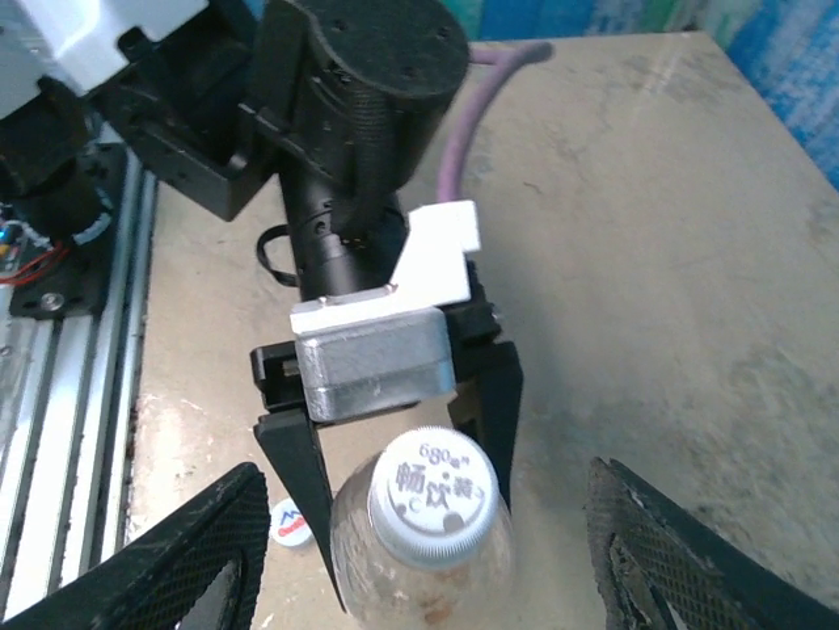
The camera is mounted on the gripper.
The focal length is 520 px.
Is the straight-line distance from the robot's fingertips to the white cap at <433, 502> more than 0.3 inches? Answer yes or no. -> yes
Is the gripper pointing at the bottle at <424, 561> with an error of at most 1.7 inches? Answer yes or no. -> yes
